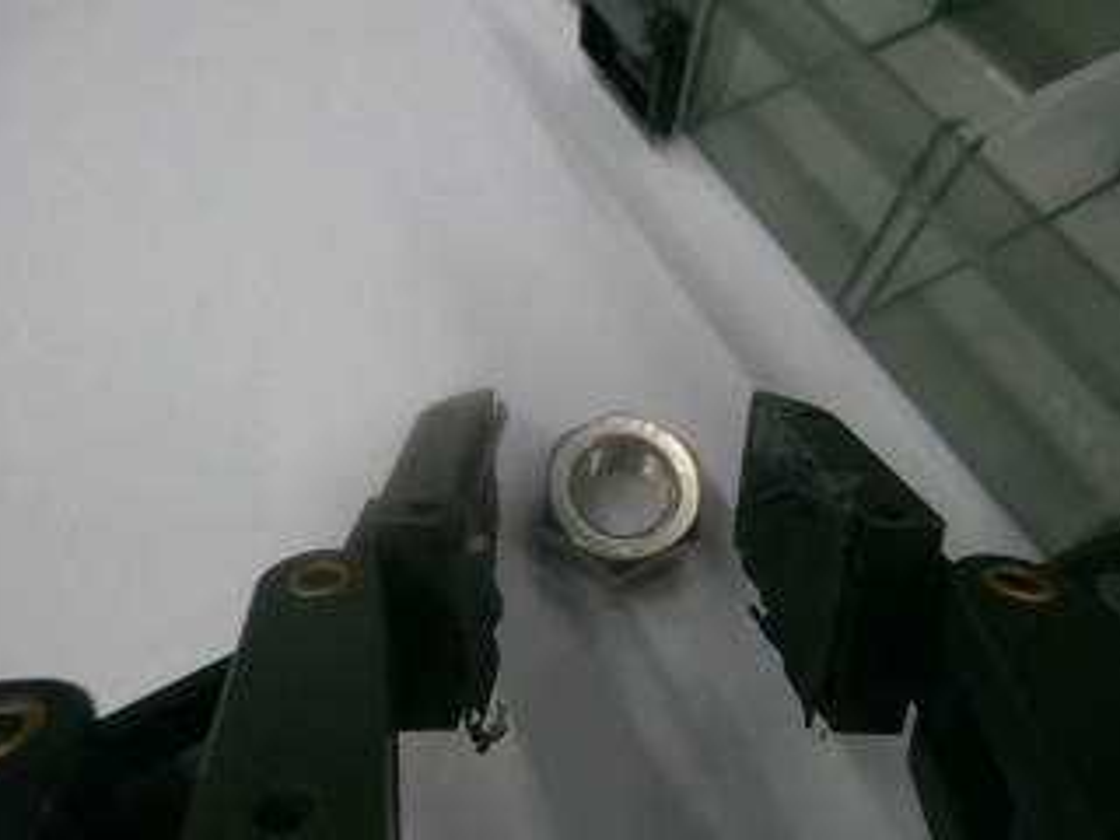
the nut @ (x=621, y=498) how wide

I'd say 0.8 in.

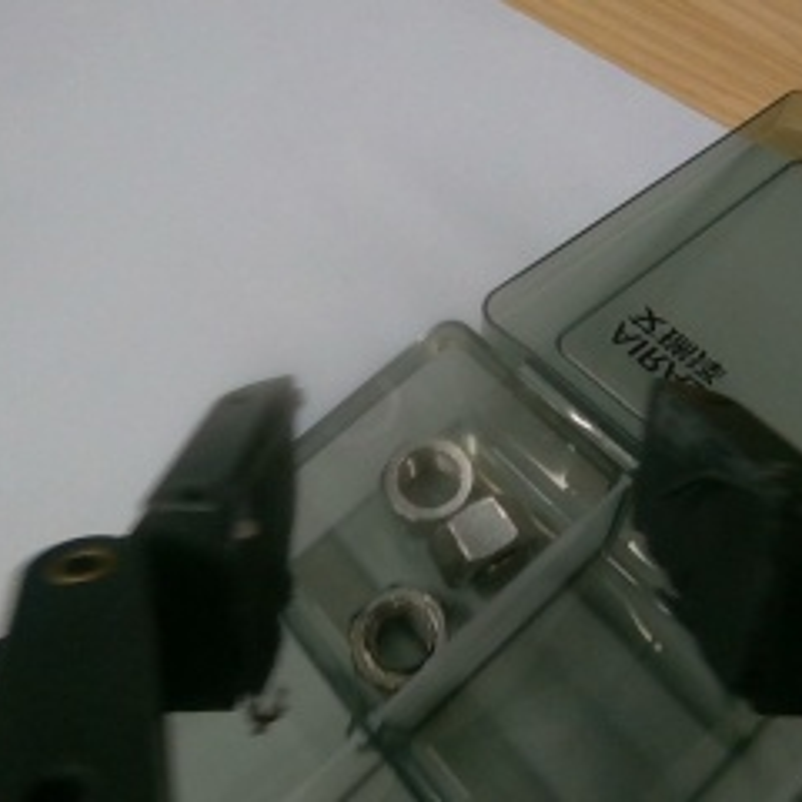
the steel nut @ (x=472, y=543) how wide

I'd say 0.5 in.

